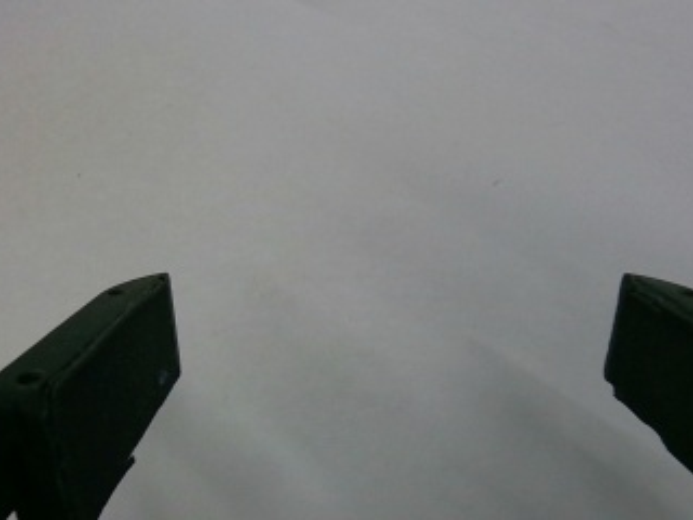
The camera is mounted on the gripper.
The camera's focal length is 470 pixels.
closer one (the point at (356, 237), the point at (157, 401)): point at (157, 401)
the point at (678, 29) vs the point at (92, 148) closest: point at (92, 148)
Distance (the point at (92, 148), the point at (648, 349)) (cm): 17.6
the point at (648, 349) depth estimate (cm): 7.9
